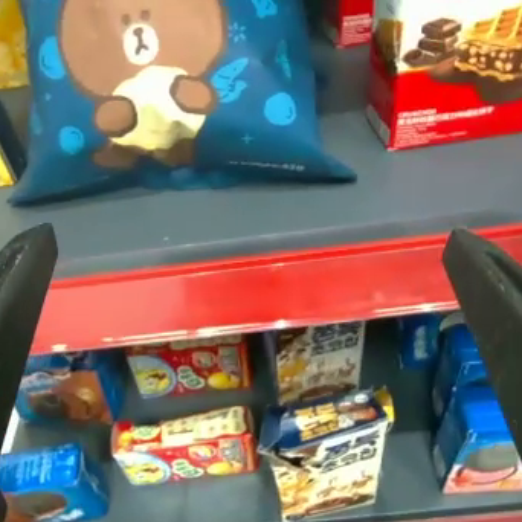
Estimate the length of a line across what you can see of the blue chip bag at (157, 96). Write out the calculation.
Physical size: about 14.6 cm
Edge pixels: (34, 96), (315, 96)
Size in pixels = 315 - 34 = 281 px
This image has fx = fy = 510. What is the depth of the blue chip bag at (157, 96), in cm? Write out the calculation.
Depth = focal length * physical size / size in pixels = 510 * 14.6 / 281 = 26.5 cm
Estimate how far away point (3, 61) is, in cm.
42.3
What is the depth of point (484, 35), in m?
0.265
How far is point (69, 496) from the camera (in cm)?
50.2
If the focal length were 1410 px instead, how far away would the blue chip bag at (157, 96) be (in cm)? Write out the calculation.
Depth = focal length * physical size / size in pixels = 1410 * 14.6 / 281 = 73.3 cm
